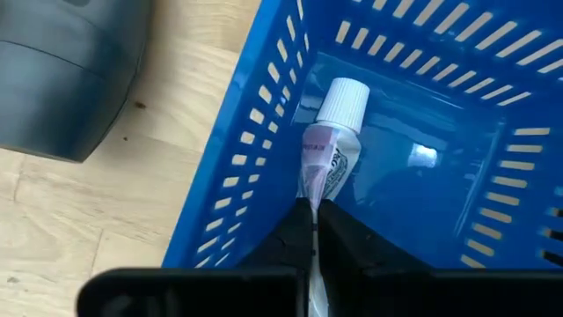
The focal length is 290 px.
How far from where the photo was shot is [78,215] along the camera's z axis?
13.1 centimetres

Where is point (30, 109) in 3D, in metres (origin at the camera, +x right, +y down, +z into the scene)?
(-0.088, -0.018, 0.098)

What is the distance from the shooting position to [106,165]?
130mm

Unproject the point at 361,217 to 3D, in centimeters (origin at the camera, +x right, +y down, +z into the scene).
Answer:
(3.8, 2.7, 13.7)

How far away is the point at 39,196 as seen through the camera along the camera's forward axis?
5.10 inches

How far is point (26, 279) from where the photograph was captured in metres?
0.13

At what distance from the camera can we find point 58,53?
9.9cm

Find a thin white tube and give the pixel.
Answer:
[327, 158]

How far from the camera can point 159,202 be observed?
13.2 cm

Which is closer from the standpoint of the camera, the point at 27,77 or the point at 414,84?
the point at 27,77

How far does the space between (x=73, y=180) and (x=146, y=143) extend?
0.04 meters

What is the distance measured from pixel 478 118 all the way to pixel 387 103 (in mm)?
45

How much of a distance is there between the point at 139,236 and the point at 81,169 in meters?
0.04

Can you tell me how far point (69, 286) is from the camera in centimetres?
13.2

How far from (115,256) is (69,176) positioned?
43 millimetres

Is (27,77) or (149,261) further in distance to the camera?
(149,261)

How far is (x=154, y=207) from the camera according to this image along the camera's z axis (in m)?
0.13
